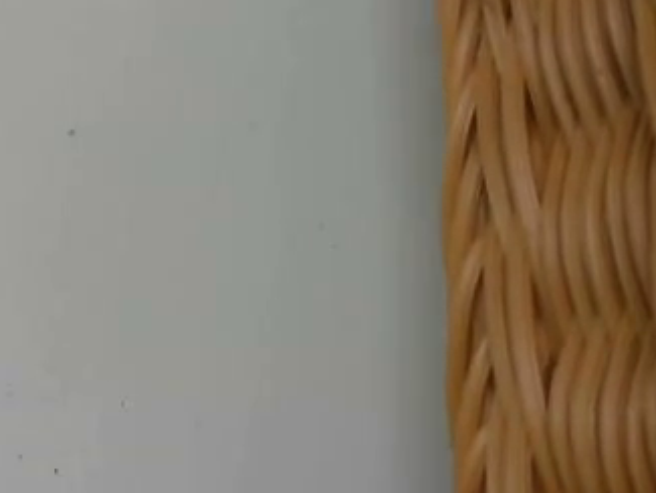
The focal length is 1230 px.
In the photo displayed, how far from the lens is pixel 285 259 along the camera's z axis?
24.8 cm

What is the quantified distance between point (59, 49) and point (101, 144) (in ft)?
0.06

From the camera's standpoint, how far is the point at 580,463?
0.477 feet

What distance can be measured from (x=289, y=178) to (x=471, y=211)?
0.09 m

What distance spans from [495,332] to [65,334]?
9.0 cm

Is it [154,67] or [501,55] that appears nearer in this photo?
[501,55]

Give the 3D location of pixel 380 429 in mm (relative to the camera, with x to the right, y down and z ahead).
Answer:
(11, 38, 257)

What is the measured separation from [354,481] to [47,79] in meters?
0.10

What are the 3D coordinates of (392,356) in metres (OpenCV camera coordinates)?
(0.014, 0.023, 0.261)

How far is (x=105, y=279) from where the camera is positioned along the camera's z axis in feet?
0.74

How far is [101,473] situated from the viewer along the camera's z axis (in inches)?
8.72

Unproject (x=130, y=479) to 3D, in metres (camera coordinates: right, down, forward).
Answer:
(-0.036, 0.043, 0.224)

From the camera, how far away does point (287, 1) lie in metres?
0.26

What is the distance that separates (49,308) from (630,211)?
0.11m

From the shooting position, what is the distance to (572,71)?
159 mm

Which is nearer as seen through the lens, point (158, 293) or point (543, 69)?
point (543, 69)

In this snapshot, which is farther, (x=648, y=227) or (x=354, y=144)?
(x=354, y=144)

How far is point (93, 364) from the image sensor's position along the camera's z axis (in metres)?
0.22

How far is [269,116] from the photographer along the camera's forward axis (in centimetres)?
24.9

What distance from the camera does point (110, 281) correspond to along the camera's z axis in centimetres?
22.6

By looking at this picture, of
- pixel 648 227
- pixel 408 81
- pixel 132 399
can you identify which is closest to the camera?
pixel 648 227

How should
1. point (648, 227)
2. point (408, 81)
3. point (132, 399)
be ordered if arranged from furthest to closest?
point (408, 81)
point (132, 399)
point (648, 227)
